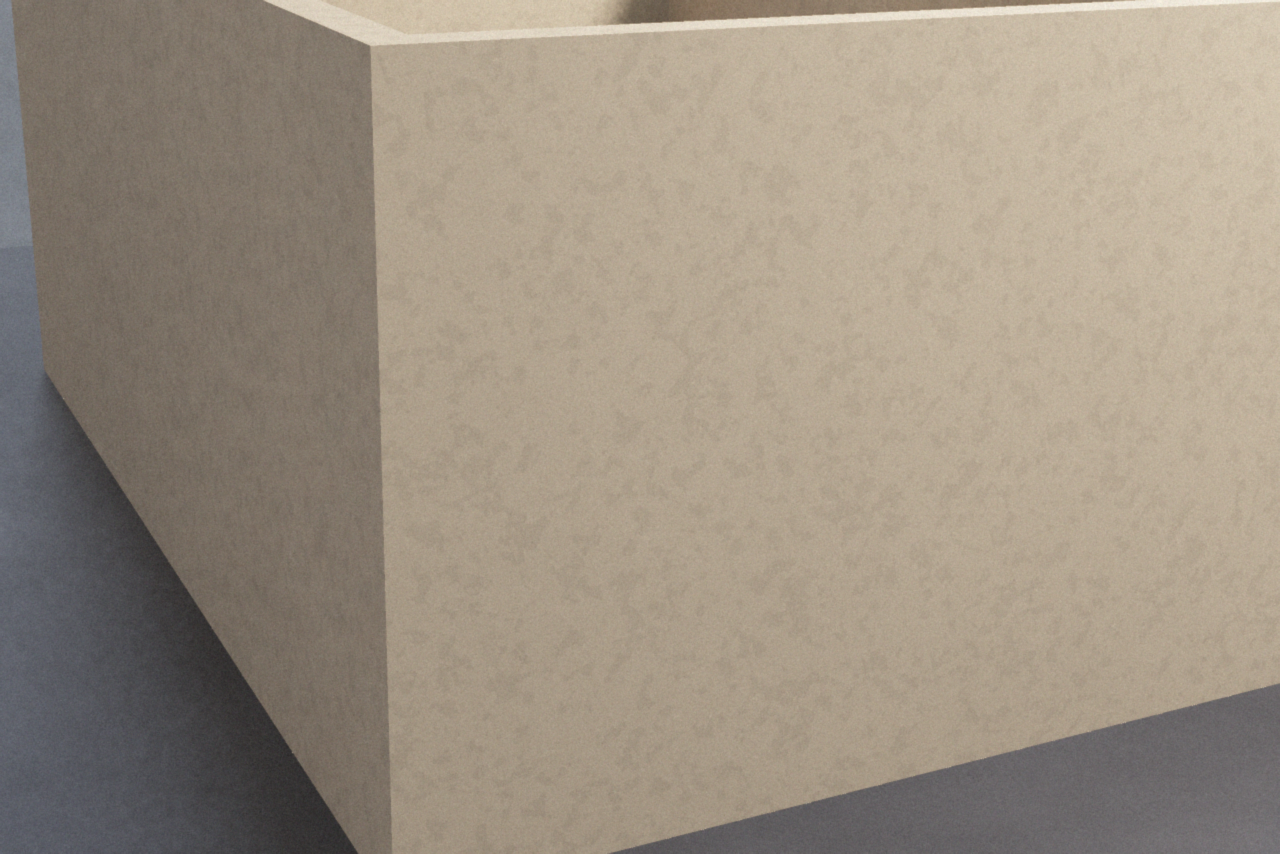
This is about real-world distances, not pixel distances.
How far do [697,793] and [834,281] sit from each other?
11.3 cm

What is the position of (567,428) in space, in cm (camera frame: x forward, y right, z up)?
(36.1, -1.4, 0.0)

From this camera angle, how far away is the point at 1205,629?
1.507 feet

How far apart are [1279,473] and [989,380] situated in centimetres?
9.5

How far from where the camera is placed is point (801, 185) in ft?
1.207

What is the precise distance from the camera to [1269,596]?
18.35 inches

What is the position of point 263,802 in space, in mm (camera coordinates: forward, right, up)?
(414, -82, -82)

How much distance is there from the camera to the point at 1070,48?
0.387 metres

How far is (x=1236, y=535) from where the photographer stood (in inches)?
17.88

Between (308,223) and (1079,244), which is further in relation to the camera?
(1079,244)

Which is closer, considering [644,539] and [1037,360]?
[644,539]

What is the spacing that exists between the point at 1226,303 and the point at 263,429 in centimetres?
21.8

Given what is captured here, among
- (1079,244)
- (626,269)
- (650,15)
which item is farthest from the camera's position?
(650,15)

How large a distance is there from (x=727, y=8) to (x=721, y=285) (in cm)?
36.9

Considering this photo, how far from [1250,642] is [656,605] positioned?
0.171 m

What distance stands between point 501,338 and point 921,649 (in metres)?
0.130

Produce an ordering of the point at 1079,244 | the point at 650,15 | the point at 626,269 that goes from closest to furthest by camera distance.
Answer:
1. the point at 626,269
2. the point at 1079,244
3. the point at 650,15

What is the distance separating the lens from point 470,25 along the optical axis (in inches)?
28.29

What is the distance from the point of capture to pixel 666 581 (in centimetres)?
38.3

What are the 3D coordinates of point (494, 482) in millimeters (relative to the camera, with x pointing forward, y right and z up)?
(358, -27, -10)

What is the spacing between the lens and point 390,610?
35.6 cm

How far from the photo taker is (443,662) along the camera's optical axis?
365mm

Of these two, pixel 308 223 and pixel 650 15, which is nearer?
pixel 308 223
